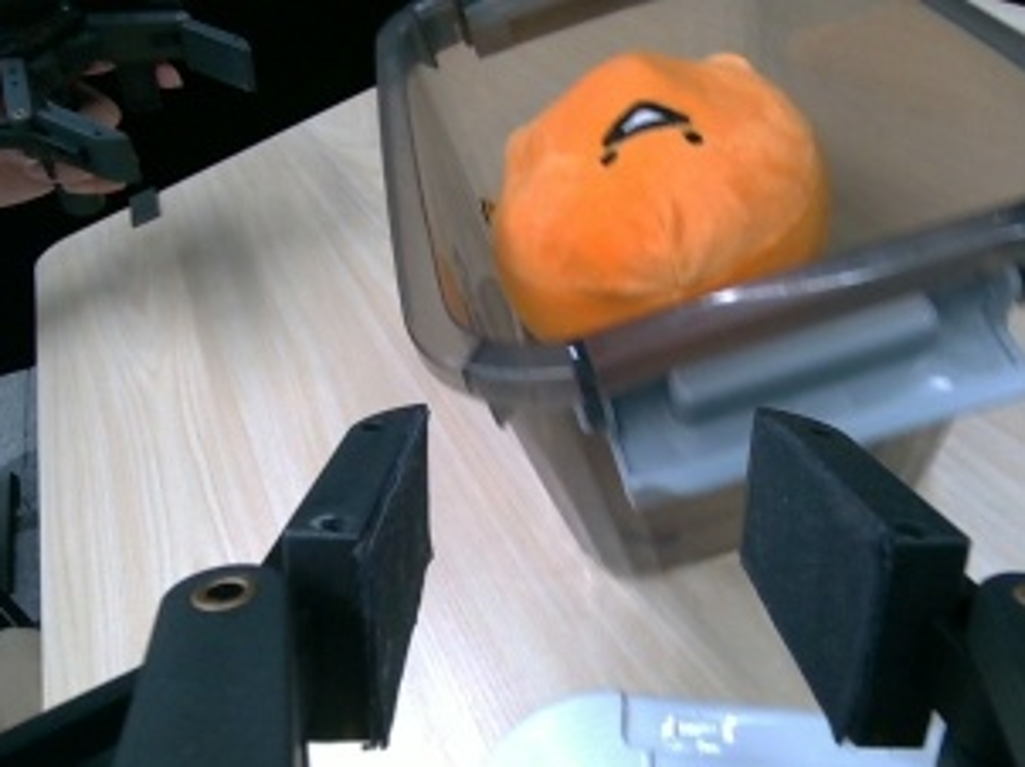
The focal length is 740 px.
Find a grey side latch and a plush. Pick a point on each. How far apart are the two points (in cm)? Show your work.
Grey side latch: at (816, 398), depth ≈ 15.8 cm
Plush: at (663, 188), depth ≈ 22.0 cm
Offset in the image plane ≈ 6.7 cm
Depth offset = 22.0 − 15.8 = 6.2 cm
Total distance = √(offset in the image plane² + depth offset²) = √(6.7² + 6.2²) = 9.1 cm
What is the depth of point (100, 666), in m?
0.288
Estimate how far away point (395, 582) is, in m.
0.083
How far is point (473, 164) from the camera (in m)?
0.337
